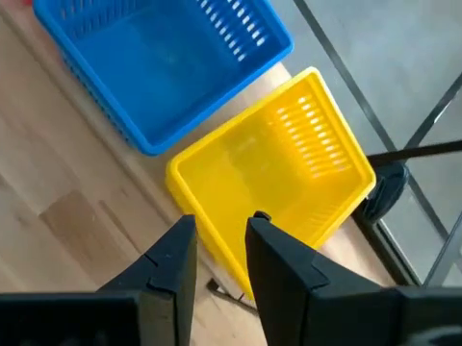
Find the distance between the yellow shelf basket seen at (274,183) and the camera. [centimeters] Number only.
30.7
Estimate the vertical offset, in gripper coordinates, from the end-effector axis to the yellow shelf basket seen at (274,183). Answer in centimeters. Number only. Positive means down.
6.1
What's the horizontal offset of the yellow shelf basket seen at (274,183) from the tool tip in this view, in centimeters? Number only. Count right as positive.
6.9
